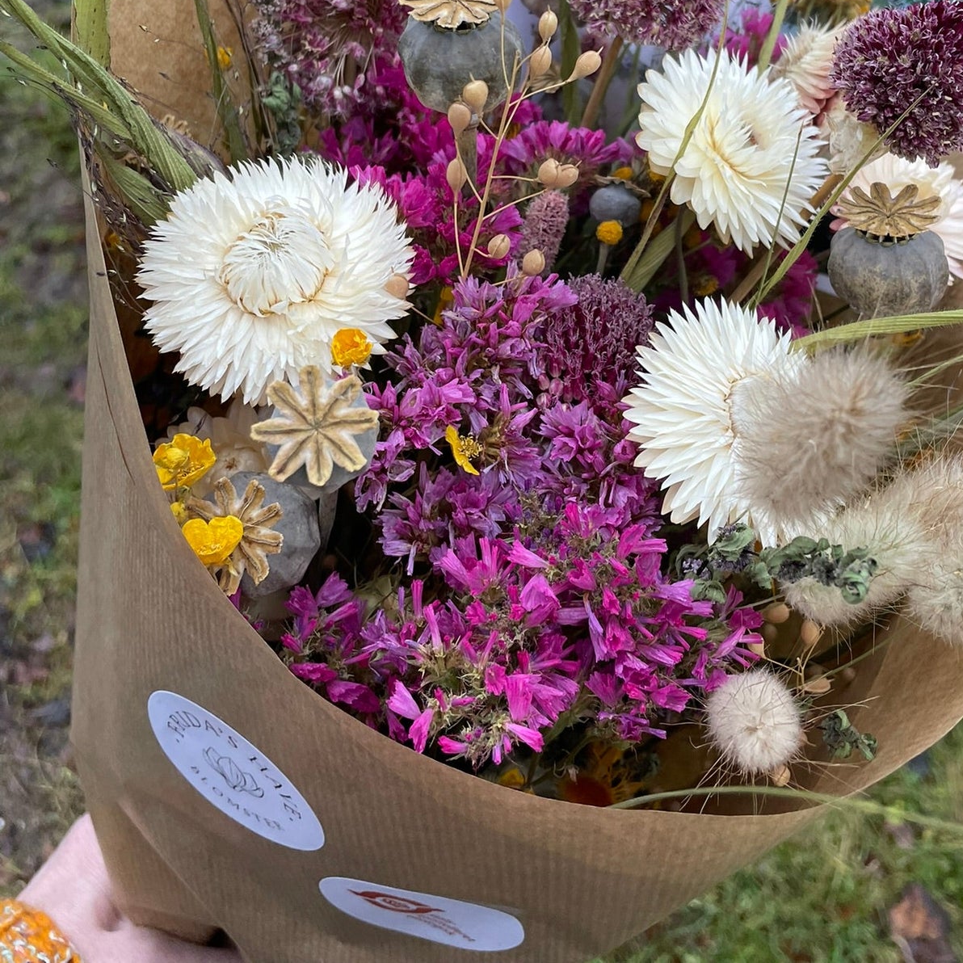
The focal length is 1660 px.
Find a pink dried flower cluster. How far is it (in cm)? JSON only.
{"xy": [515, 545], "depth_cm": 33.0}
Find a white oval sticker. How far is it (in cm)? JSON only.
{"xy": [425, 915], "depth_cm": 36.6}
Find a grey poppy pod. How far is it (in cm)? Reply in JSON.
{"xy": [460, 60], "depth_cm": 33.6}
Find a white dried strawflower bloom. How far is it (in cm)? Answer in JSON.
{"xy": [271, 273], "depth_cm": 33.1}
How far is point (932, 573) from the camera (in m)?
0.326
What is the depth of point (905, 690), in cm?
36.5
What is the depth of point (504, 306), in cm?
34.5
